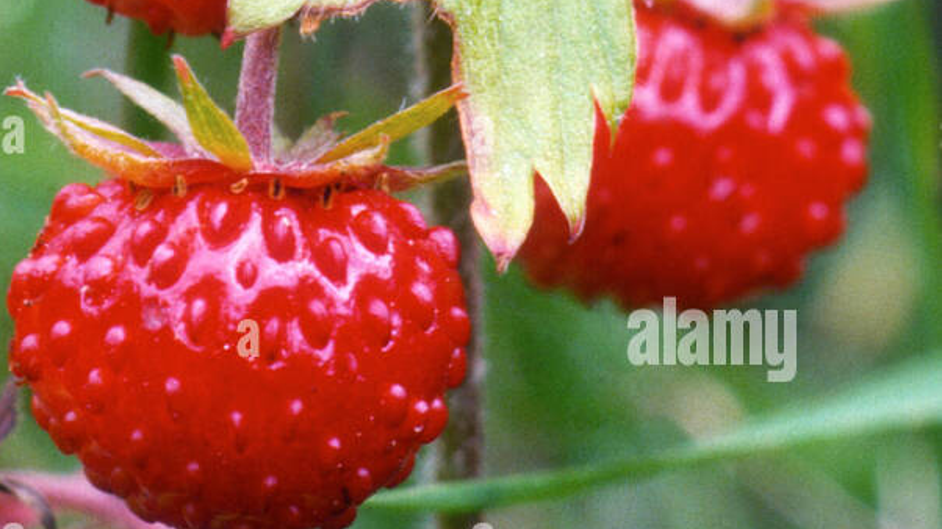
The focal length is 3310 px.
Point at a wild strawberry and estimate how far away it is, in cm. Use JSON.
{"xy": [235, 335], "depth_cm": 10.2}
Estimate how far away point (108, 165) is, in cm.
10.5
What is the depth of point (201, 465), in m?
0.103
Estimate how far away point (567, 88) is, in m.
0.105
